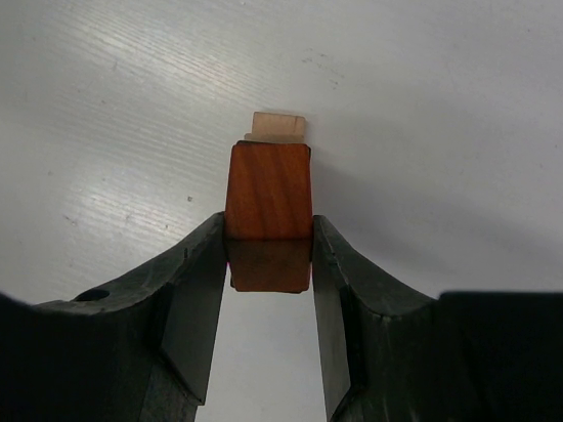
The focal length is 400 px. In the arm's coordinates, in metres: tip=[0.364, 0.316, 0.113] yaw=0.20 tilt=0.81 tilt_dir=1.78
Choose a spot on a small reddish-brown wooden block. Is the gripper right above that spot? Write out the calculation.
Small reddish-brown wooden block: at (269, 185)
Spot straight below the gripper: (269, 223)
Offset right in the picture ≈ 0.001 m
Offset up in the picture ≈ 0.015 m
Picture right, in the arm's axes = (cos(yaw), sin(yaw)) = (cos(0.20), sin(0.20)) = (0.980, 0.199)
Picture up, in the arm's axes = (-sin(yaw), cos(yaw)) = (-0.199, 0.980)
Move = offset right * picture right + offset up * picture up = 0.001 * (0.980, 0.199) + 0.015 * (-0.199, 0.980) = (-0.002, 0.015) m
New position = tip + move = (0.364, 0.316) + (-0.002, 0.015) = (0.362, 0.331) m
Distance to move = sqrt((-0.002)^2 + 0.015^2) = 0.015 m
Lined up (within 0.02 m)? 0.015 < 0.02, so yes
